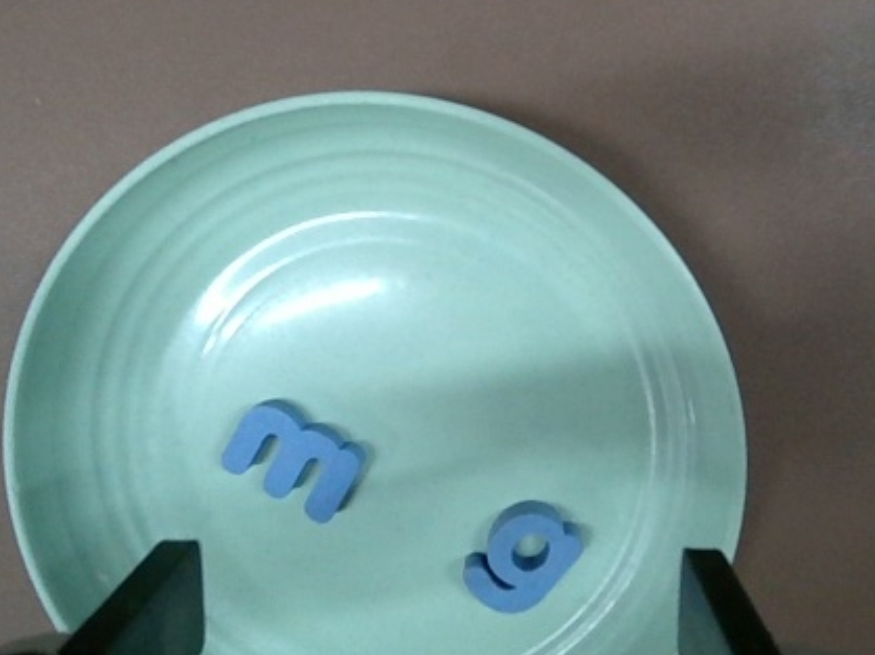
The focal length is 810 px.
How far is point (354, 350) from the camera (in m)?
0.235
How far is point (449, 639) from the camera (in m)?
0.242
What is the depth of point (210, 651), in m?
0.241
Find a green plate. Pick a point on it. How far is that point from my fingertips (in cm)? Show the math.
Where the fingertips would meet: pixel (443, 587), depth ≈ 16.4 cm
Green plate: pixel (400, 266), depth ≈ 23.2 cm
Ahead = object depth − fingertip depth = 23.2 − 16.4 = 6.8 cm
Right of the fingertips ≈ -1.6 cm
Down from the fingertips ≈ -6.6 cm
Total distance = √(ahead² + right² + down²) = √(6.8² + (-1.6)² + (-6.6)²) = 9.6 cm
